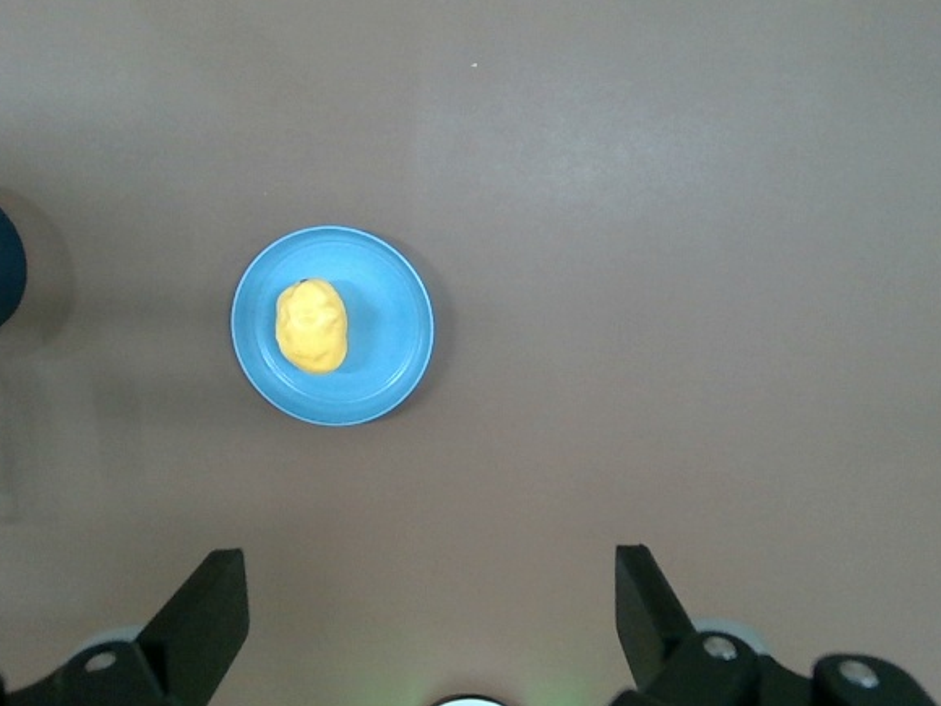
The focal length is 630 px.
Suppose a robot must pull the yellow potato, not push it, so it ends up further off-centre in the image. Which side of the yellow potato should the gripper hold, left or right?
left
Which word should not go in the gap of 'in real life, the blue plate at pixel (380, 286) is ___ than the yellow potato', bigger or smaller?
smaller
